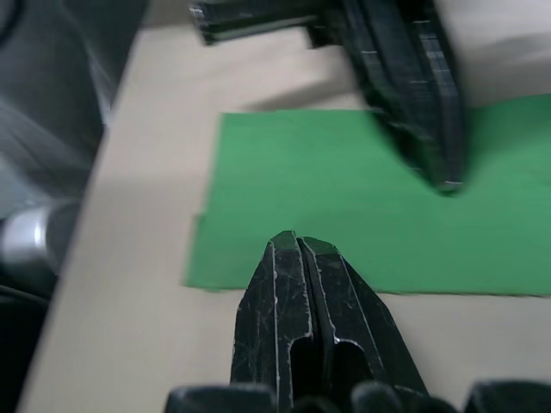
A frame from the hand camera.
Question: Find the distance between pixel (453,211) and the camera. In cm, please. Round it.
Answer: roughly 11 cm

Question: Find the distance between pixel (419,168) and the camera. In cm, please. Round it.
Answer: roughly 11 cm

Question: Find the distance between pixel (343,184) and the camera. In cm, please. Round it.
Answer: roughly 12 cm

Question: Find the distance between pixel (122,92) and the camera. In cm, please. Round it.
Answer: roughly 16 cm

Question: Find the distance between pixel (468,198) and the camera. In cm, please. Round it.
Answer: roughly 11 cm

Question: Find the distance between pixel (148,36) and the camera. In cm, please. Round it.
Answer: roughly 18 cm

